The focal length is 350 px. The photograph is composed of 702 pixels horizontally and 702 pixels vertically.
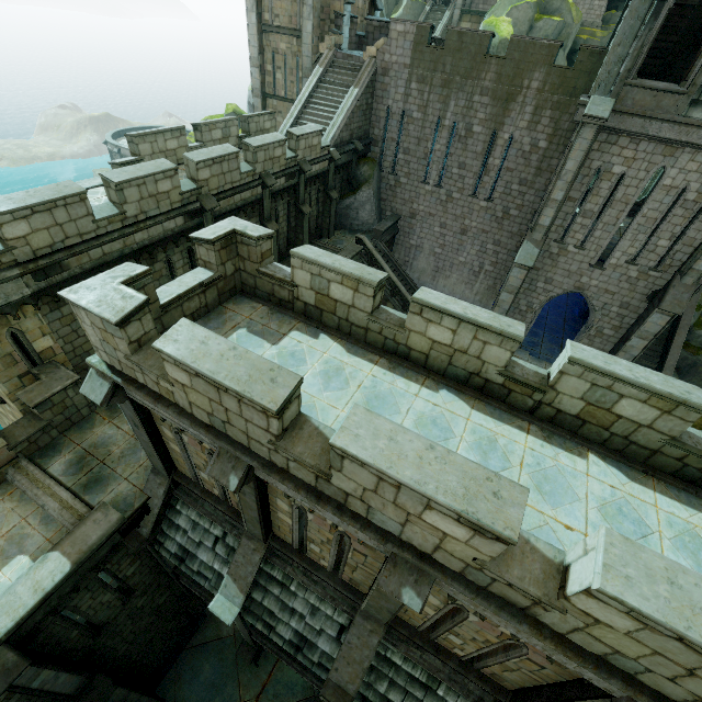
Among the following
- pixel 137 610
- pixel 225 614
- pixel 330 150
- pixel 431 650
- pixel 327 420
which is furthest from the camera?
pixel 330 150

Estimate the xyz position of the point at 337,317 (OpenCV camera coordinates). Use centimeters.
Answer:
(-31, -74, 781)

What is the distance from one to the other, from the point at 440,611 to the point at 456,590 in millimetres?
2280

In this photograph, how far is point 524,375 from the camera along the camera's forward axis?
650cm

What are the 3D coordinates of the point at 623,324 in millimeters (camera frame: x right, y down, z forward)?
(14415, -1421, 18562)

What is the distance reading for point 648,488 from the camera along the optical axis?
19.5 ft

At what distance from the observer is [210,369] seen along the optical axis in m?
4.82

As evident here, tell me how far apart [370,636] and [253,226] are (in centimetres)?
948

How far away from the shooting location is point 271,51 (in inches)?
907

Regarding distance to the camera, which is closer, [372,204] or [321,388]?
[321,388]

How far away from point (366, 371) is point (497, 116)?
62.4ft

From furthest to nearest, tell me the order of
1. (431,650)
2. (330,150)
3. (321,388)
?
(330,150)
(431,650)
(321,388)

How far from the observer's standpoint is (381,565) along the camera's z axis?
21.2 feet

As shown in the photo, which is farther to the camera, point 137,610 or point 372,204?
point 372,204

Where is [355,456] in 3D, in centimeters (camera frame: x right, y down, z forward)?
(6, 124, 411)

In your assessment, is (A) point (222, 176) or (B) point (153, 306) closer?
(B) point (153, 306)

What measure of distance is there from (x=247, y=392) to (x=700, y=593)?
517cm

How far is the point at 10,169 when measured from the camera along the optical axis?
64.2 metres

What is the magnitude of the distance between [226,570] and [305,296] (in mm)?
7673

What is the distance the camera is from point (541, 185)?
19.7 m

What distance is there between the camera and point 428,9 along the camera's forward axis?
38969 mm

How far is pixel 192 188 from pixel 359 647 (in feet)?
46.8

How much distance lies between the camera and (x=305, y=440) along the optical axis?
199 inches
